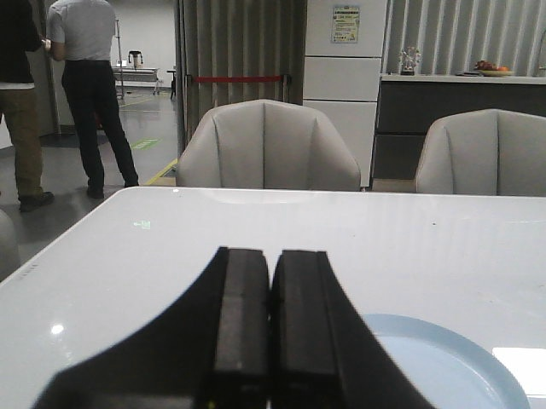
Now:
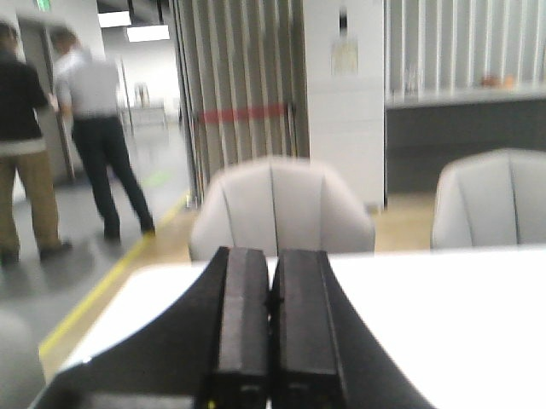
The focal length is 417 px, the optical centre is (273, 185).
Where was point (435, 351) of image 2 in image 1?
[410, 254]
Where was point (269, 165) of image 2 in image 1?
[262, 102]
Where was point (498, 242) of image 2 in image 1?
[479, 193]
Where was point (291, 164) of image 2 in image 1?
[284, 104]
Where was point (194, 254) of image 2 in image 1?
[180, 182]
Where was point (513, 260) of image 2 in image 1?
[491, 200]
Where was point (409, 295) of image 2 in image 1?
[390, 217]
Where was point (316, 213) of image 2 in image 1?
[305, 155]
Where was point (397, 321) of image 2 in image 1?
[376, 233]
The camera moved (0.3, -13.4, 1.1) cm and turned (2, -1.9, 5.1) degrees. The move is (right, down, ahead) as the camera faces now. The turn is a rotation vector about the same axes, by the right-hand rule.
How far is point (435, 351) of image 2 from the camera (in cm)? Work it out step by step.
Match in image 1: (410, 254)
Lens distortion: small
With the camera's turn undone = (410, 254) rotated by (-2, 1.9, -5.1) degrees = (433, 257)
Parallax in y = 257 - 351 = -94 px
Pixels from centre = 257 - 185 = 72 px
Depth = (focal length * move down - pixels from centre * move ahead) / parallax = (417 * (-13.4) - 72 * 1.1) / (-94) = (-5587.8 - 79.2) / (-94) = -5667 / (-94) = 60.3 cm
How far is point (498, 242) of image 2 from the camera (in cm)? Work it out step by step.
Match in image 1: (479, 193)
Lens distortion: small
With the camera's turn undone = (479, 193) rotated by (-2, 1.9, -5.1) degrees = (497, 189)
Parallax in y = 189 - 242 = -53 px
Pixels from centre = 189 - 185 = 4 px
Depth = (focal length * move down - pixels from centre * move ahead) / parallax = (417 * (-13.4) - 4 * 1.1) / (-53) = (-5587.8 - 4.4) / (-53) = -5592.2 / (-53) = 105.5 cm
